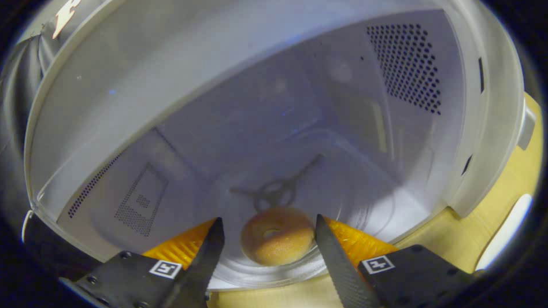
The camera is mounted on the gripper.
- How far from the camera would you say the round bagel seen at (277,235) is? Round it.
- About 0.14 m.
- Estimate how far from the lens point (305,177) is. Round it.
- About 0.24 m.
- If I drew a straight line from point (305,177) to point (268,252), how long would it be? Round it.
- About 0.13 m.
